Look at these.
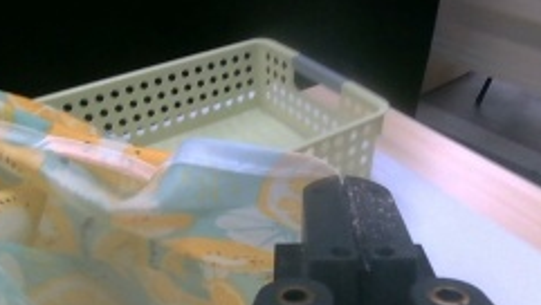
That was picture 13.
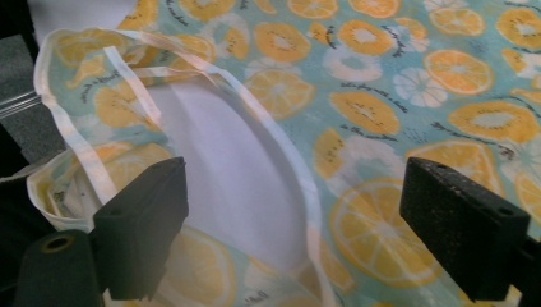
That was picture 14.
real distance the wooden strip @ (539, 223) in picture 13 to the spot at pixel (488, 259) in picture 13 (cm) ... 10.4
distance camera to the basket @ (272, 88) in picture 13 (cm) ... 54.8
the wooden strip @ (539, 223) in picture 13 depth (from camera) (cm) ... 41.3
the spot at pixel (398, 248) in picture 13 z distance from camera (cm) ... 8.1
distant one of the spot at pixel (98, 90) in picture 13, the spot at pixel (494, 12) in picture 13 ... spot at pixel (494, 12) in picture 13
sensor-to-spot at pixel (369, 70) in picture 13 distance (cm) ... 129.5
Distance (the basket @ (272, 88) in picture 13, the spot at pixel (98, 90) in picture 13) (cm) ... 18.3
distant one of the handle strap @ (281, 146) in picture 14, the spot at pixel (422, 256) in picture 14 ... handle strap @ (281, 146) in picture 14
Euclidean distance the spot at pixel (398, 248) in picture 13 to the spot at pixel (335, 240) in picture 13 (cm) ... 1.1
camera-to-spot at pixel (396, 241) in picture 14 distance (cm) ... 12.6
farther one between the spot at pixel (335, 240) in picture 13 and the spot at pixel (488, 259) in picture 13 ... spot at pixel (488, 259) in picture 13
